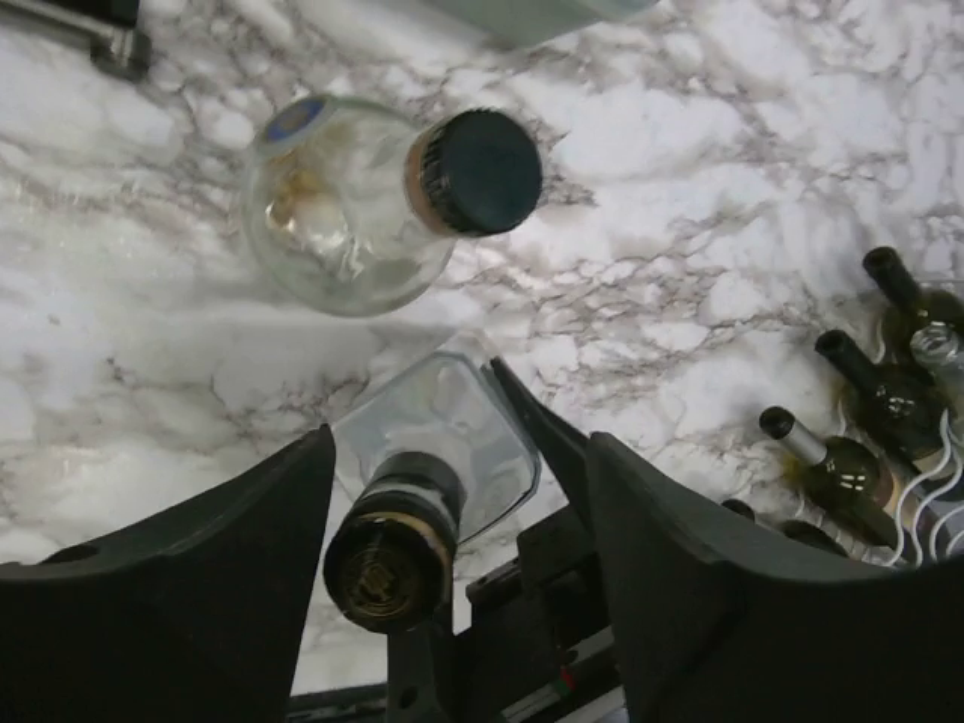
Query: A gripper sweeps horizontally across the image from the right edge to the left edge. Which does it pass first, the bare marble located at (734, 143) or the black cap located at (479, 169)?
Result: the bare marble
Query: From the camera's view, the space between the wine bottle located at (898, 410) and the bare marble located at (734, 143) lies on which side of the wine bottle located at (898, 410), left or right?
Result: left
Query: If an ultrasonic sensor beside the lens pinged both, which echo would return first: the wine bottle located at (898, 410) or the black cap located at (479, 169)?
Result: the black cap
